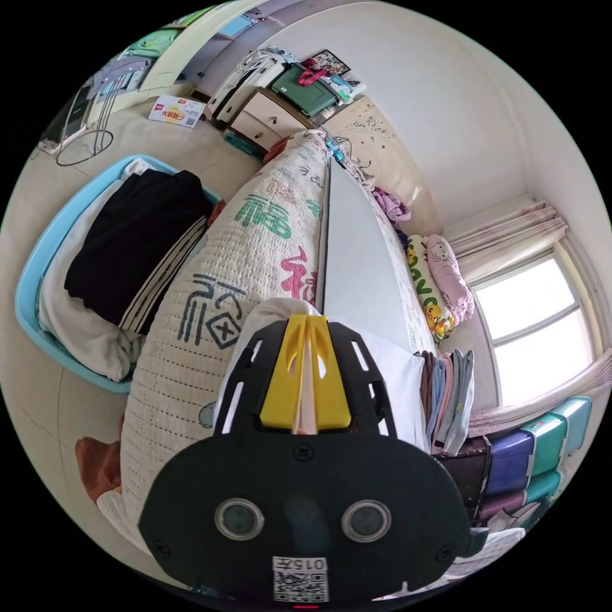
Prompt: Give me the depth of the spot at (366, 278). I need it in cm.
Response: 46.3cm.

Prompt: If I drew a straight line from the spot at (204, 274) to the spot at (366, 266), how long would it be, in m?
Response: It comes to 0.434m.

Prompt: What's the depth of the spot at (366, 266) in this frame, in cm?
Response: 49.3cm from the camera.

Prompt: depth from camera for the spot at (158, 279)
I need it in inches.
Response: The depth is 11.9in.

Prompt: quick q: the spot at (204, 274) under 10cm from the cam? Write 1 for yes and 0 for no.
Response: 0

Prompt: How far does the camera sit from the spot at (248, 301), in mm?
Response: The spot at (248, 301) sits about 195mm away.

